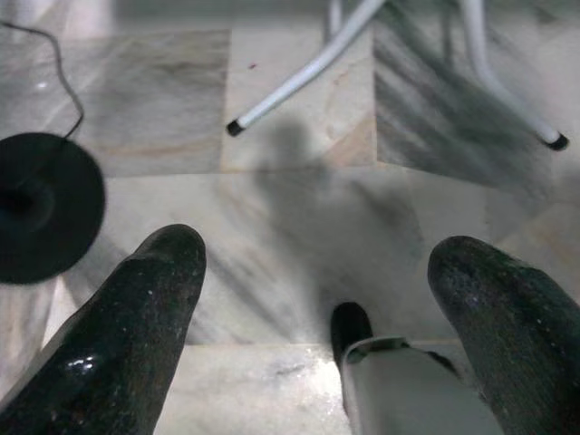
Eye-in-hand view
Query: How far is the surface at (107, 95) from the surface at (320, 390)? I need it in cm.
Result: 71.0 cm
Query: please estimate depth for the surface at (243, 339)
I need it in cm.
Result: 64.3 cm
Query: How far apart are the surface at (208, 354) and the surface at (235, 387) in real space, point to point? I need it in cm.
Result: 7.1 cm
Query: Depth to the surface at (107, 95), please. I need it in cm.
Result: 76.1 cm
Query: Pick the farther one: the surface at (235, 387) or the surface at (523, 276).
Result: the surface at (235, 387)
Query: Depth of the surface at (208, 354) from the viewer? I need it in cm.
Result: 64.1 cm
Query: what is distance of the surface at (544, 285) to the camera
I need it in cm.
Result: 7.0 cm
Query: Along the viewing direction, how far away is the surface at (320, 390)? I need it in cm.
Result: 62.1 cm
